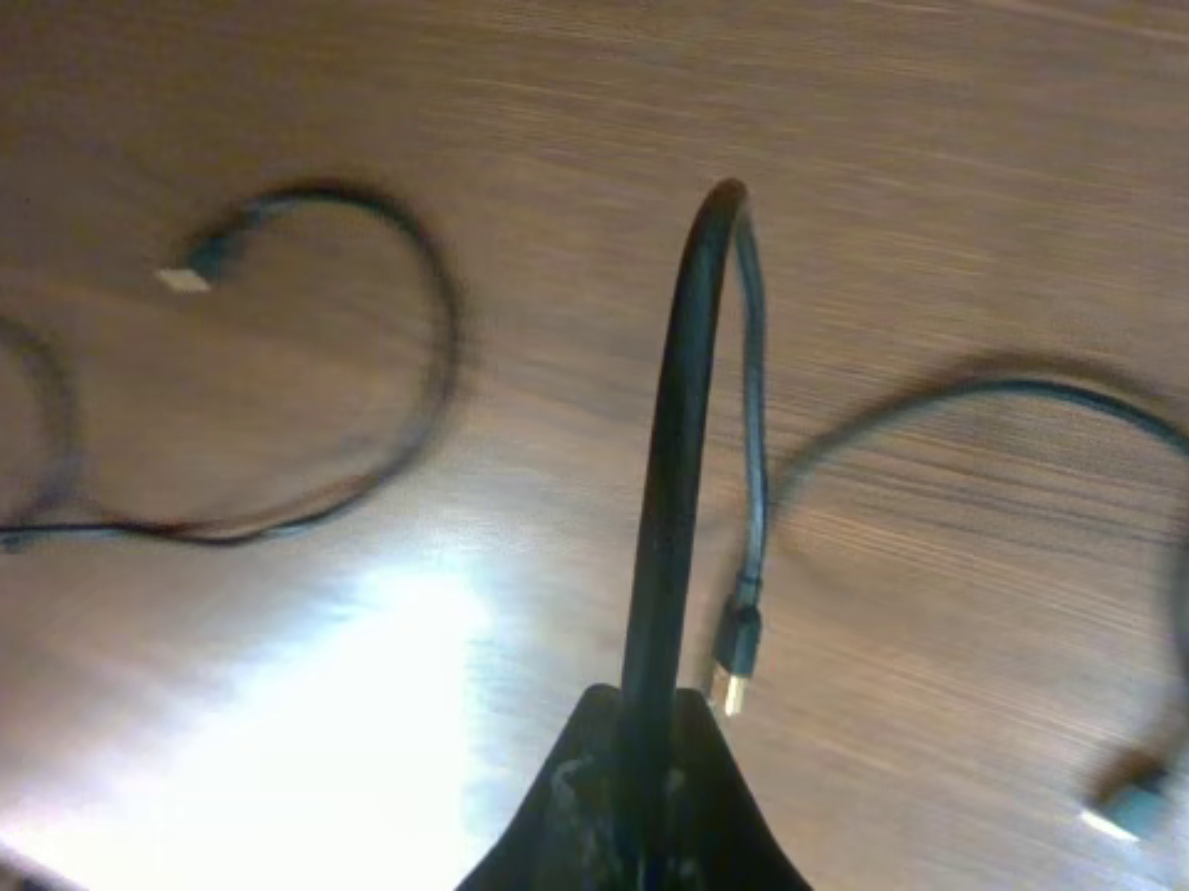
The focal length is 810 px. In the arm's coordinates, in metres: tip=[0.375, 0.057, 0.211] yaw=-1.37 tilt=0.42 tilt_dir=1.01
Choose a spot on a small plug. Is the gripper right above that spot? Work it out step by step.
Small plug: at (1128, 813)
Where the gripper would land: (836, 442)
Offset right in the picture ≈ 0.113 m
Offset up in the picture ≈ -0.132 m
Picture right, in the arm's axes = (cos(yaw), sin(yaw)) = (cos(-1.37), sin(-1.37)) = (0.199, -0.980)
Picture up, in the arm's axes = (-sin(yaw), cos(yaw)) = (0.980, 0.199)
Move = offset right × picture right + offset up × picture up = 0.113 × (0.199, -0.980) + (-0.132) × (0.980, 0.199) = (-0.107, -0.137) m
Goal = tip + move = (0.375, 0.057) + (-0.107, -0.137) = (0.268, -0.080) m
Distance to move = √((-0.107)² + (-0.137)²) = 0.174 m
Lined up (within 0.02 m)? 0.174 ≥ 0.02, so no
